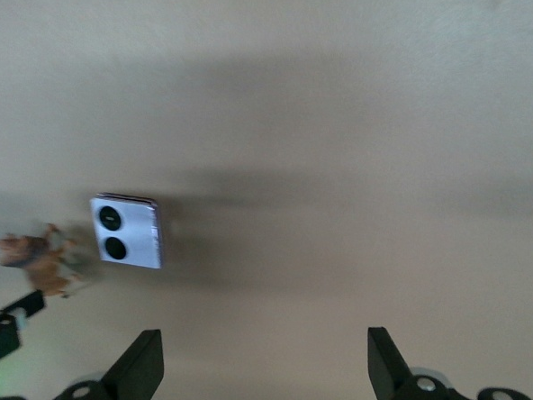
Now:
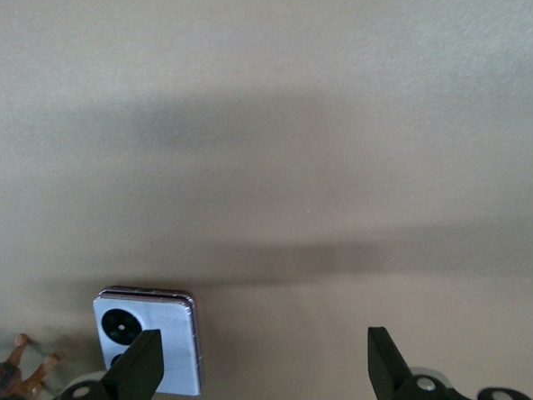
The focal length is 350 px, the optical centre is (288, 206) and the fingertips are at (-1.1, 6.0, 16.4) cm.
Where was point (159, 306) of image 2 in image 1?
[134, 206]
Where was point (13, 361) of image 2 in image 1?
[45, 238]
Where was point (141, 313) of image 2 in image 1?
[123, 210]
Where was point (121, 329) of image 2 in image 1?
[110, 220]
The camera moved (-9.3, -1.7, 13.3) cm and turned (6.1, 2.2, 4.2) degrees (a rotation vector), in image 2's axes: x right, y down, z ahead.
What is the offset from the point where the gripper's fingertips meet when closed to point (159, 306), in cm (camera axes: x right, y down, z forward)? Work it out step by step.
In image 1: (134, 206)
Lens distortion: small
Corrected for the turn = (134, 206) rotated by (-6.1, -2.2, -4.2) degrees = (118, 256)
Shift in y = 256 - 306 = -50 px
Pixels from centre = 256 - 206 = 50 px
Depth = (focal length * move down - pixels from centre * move ahead) / shift = (350 * (-1.7) - 50 * 13.3) / (-50) = (-595 - 665) / (-50) = -1260 / (-50) = 25.2 cm
Right of the camera = (x - centre x) * depth / focal length = (159 - 288) * 25.2 / 350 = -9.3 cm
Down from the camera = (y - centre y) * depth / focal length = (306 - 206) * 25.2 / 350 = 7.2 cm
From the fingertips = (right, down, depth) - fingertips = (-9.3, 7.2, 25.2) - (-1.1, 6.0, 16.4) = (-8.2, 1.2, 8.8) cm
Between the fingers? no
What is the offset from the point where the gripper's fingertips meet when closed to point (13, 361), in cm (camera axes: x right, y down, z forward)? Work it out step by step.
In image 1: (45, 238)
Lens distortion: small
Corrected for the turn = (45, 238) rotated by (-6.1, -2.2, -4.2) degrees = (24, 297)
Shift in y = 297 - 361 = -64 px
Pixels from centre = 297 - 206 = 91 px
Depth = (focal length * move down - pixels from centre * move ahead) / shift = (350 * (-1.7) - 91 * 13.3) / (-64) = (-595 - 1210.3) / (-64) = -1805.3 / (-64) = 28.2 cm
Right of the camera: about -22.4 cm
Down from the camera: about 12.6 cm
From the fingertips = (right, down, depth) - fingertips = (-22.4, 12.6, 28.2) - (-1.1, 6.0, 16.4) = (-21.3, 6.6, 11.8) cm
Between the fingers? no
